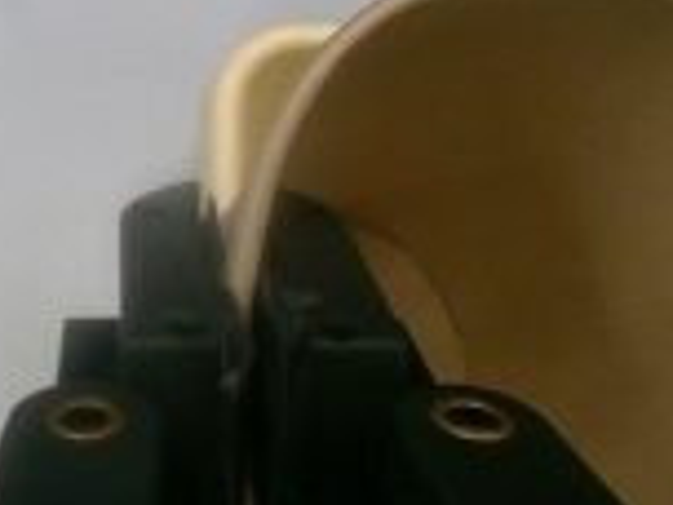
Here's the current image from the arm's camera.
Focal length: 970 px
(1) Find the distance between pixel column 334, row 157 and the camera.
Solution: About 16.5 centimetres.
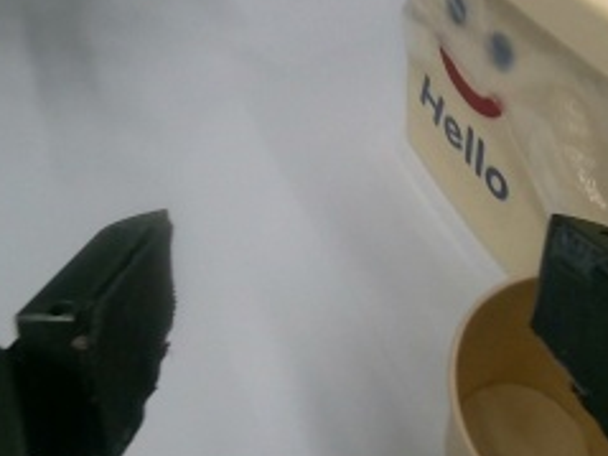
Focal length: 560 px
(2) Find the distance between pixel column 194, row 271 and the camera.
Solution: About 27.7 centimetres.
